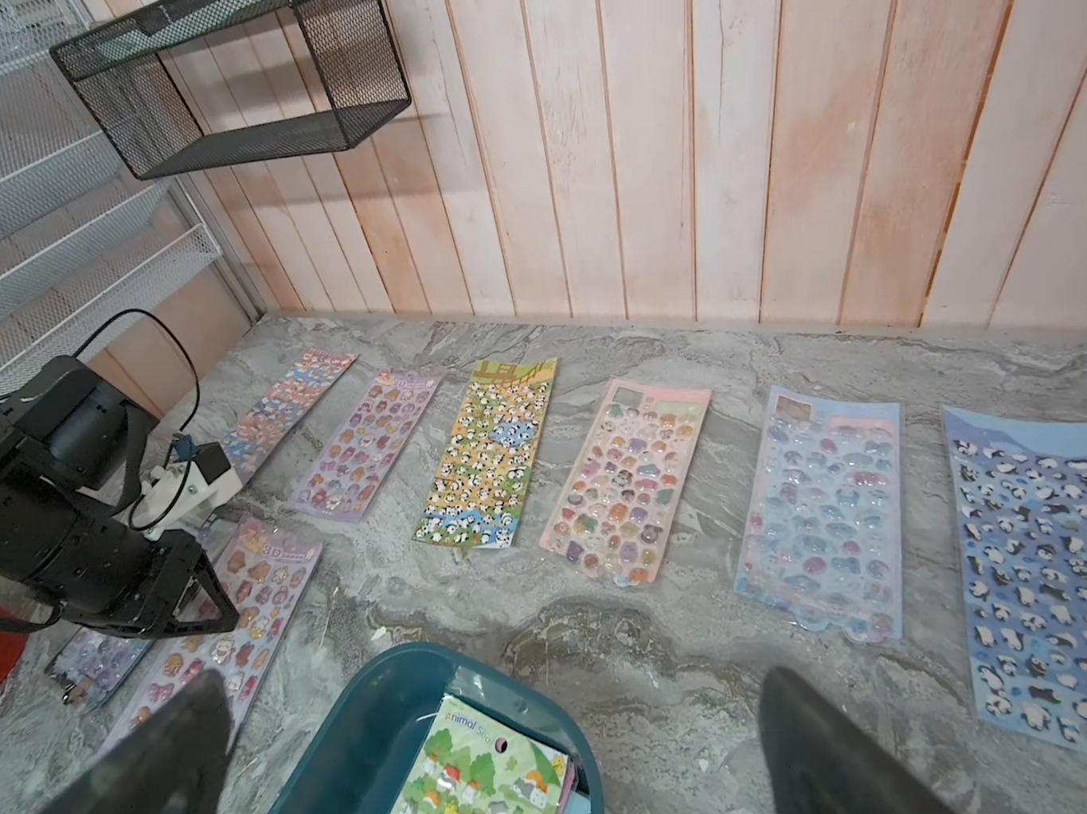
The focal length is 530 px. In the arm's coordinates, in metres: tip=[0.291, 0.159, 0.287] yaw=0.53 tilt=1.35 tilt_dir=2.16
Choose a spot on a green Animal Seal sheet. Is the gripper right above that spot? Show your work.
Green Animal Seal sheet: pixel (483, 792)
Spot straight below the gripper: below the image
Error right in the image: about -0.085 m
Error up in the image: about 0.063 m
Image right, in the arm's axes = (cos(yaw), sin(yaw)) = (cos(0.53), sin(0.53)) = (0.863, 0.506)
Image up, in the arm's axes = (-sin(yaw), cos(yaw)) = (-0.506, 0.863)
Move = error right * image right + error up * image up = -0.085 * (0.863, 0.506) + 0.063 * (-0.506, 0.863) = (-0.105, 0.011) m
Target = tip + move = (0.291, 0.159) + (-0.105, 0.011) = (0.186, 0.170) m
Length of the move = sqrt((-0.105)^2 + 0.011^2) = 0.106 m
Lined up (within 0.02 m)? 0.106 >= 0.02, so no
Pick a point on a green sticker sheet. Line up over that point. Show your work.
Green sticker sheet: pixel (473, 514)
Spot straight below the gripper: below the image
Error right in the image: about -0.103 m
Error up in the image: about 0.269 m
Image right, in the arm's axes = (cos(yaw), sin(yaw)) = (cos(0.53), sin(0.53)) = (0.863, 0.506)
Image up, in the arm's axes = (-sin(yaw), cos(yaw)) = (-0.506, 0.863)
Move = error right * image right + error up * image up = -0.103 * (0.863, 0.506) + 0.269 * (-0.506, 0.863) = (-0.225, 0.180) m
Target = tip + move = (0.291, 0.159) + (-0.225, 0.180) = (0.066, 0.339) m
Length of the move = sqrt((-0.225)^2 + 0.180^2) = 0.288 m
Lined up to begin with (within 0.02 m)? 0.288 >= 0.02, so no
